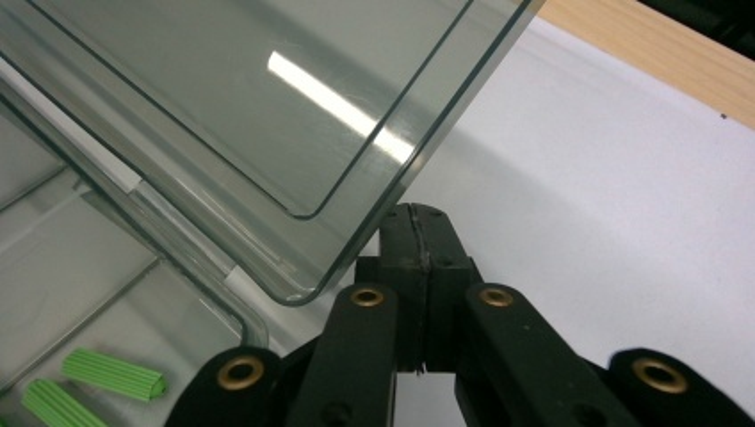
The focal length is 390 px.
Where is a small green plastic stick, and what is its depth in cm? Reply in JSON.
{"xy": [93, 369], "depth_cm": 9.7}
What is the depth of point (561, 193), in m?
0.140
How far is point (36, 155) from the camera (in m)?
0.116
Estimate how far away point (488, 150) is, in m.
0.146
